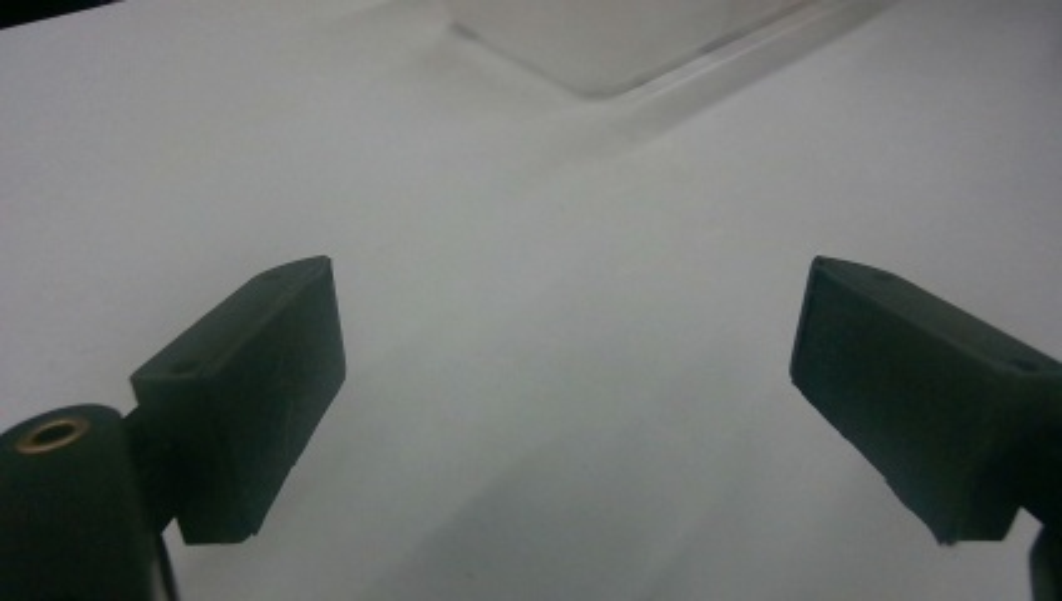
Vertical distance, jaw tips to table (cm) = 4.1
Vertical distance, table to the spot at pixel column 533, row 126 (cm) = 0.0
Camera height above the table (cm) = 12.5
